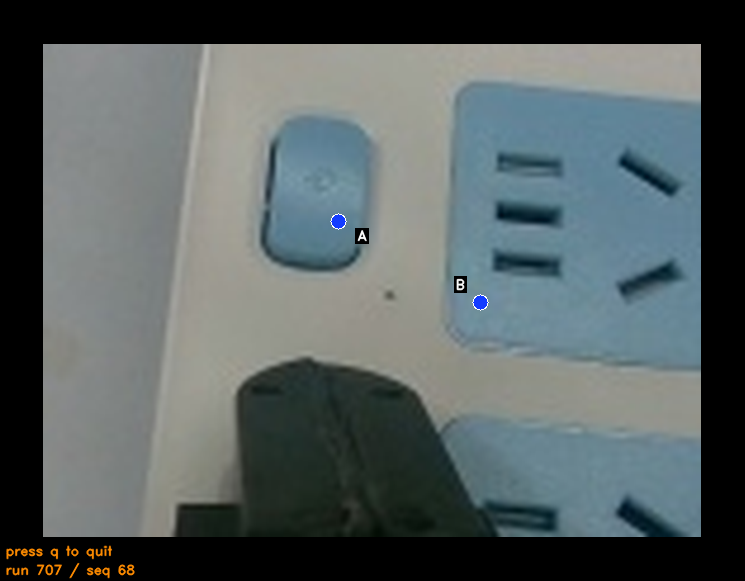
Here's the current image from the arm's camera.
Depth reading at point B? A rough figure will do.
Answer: 12cm
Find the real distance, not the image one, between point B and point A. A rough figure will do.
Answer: 2cm
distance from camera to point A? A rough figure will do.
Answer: 12cm
